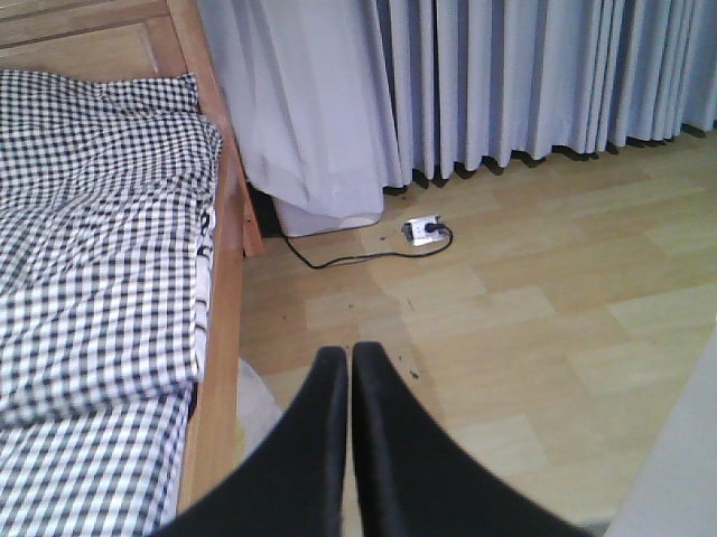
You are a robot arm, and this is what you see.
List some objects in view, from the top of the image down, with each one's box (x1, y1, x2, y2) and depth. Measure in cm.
1. wooden bed frame: [0, 0, 262, 510]; 138.3 cm
2. gray curtain: [201, 0, 717, 217]; 162.3 cm
3. black checkered bedding: [0, 69, 221, 536]; 107.5 cm
4. white power strip: [401, 215, 448, 246]; 175.0 cm

